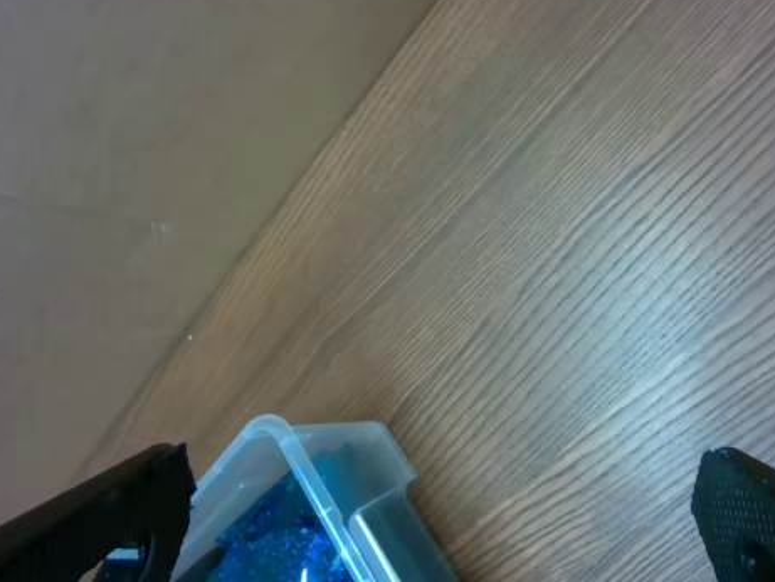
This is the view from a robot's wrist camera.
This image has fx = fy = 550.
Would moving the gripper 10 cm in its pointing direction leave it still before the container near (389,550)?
Yes.

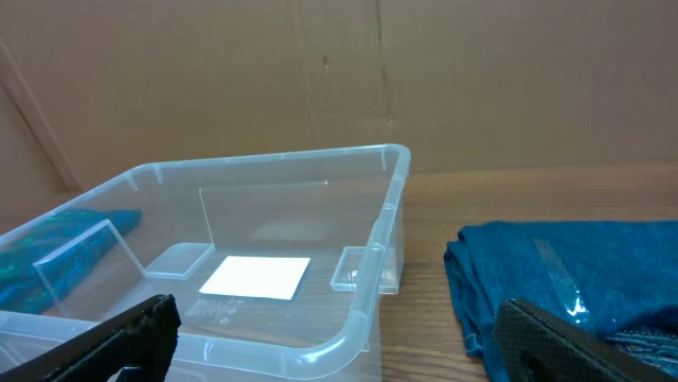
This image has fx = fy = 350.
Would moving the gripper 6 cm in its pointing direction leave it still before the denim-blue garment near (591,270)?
Yes.

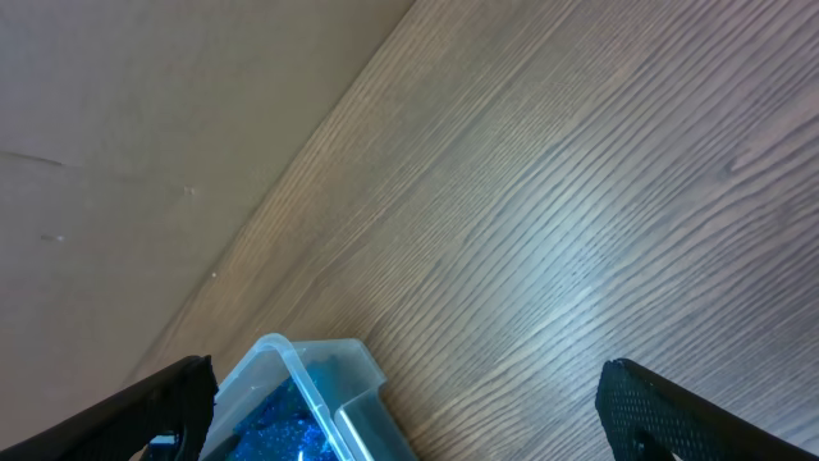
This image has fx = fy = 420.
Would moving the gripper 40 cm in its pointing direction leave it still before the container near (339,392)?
No.

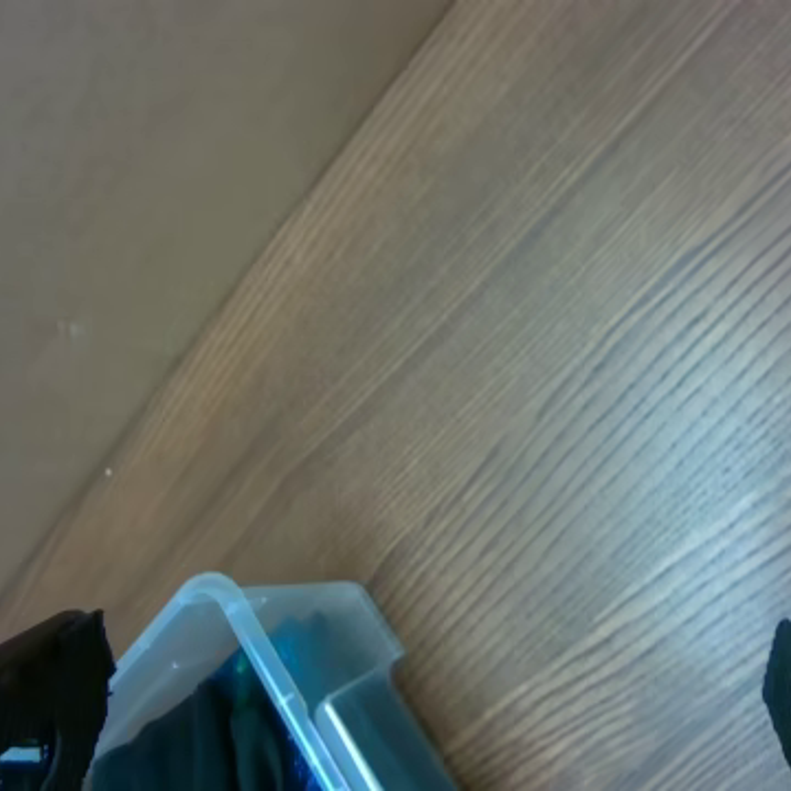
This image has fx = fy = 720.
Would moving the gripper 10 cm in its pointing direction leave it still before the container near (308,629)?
Yes.

